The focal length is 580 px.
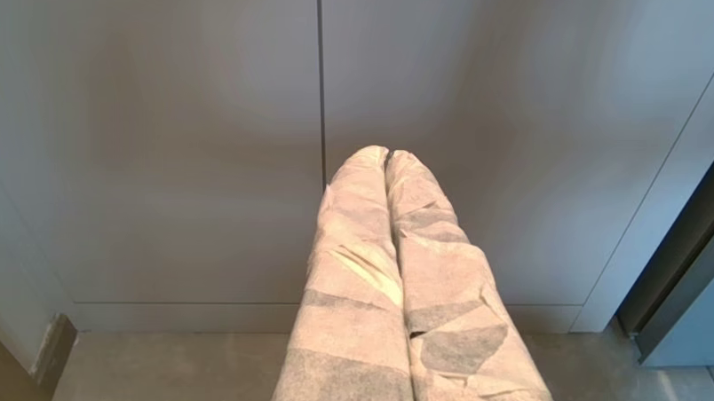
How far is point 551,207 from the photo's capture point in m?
0.858

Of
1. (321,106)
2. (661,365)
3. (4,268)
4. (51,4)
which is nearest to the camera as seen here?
(51,4)

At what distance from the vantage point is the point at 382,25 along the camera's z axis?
0.622m

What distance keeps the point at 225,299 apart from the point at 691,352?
82.7 cm

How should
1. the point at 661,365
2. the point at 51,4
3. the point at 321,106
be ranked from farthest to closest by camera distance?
the point at 661,365
the point at 321,106
the point at 51,4

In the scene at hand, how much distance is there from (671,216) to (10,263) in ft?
3.294

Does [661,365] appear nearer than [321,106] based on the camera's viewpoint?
No

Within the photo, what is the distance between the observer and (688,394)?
105.5 centimetres

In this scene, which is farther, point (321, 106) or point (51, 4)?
point (321, 106)

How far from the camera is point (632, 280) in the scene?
39.51 inches

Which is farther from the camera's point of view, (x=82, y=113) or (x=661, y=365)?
(x=661, y=365)

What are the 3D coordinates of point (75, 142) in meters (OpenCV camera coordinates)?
(-0.359, -0.074, 0.722)

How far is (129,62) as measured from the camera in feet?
2.099

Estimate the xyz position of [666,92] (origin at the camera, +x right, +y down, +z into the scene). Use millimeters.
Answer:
(365, -129, 710)

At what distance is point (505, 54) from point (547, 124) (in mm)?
128

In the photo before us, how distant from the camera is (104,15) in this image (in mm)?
593

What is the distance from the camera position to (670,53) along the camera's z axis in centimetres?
66.8

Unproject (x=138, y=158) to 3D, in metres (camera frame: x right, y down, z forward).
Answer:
(-0.289, -0.056, 0.752)

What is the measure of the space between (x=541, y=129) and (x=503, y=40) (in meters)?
0.152

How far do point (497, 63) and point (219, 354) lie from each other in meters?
0.739

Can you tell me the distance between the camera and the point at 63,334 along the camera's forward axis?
3.451ft

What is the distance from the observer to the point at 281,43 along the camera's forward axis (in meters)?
0.633

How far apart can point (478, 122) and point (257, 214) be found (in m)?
0.342
